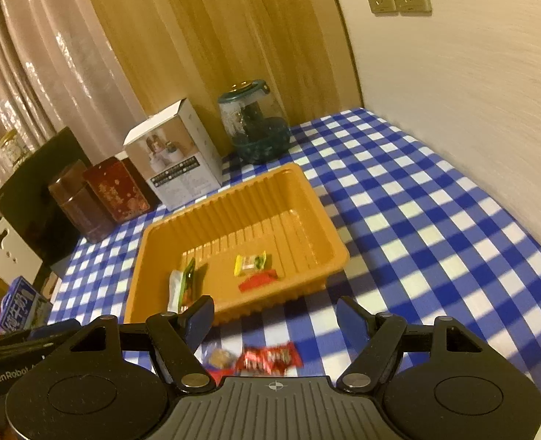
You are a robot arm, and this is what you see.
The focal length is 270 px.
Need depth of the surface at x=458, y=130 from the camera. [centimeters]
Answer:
33.6 centimeters
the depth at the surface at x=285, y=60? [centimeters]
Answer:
55.0 centimeters
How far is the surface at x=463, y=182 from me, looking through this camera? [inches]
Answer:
13.4 inches
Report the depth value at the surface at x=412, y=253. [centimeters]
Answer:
29.7 centimeters
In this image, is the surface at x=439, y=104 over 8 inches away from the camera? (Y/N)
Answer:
Y
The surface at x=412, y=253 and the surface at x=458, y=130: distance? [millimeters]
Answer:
220 millimeters
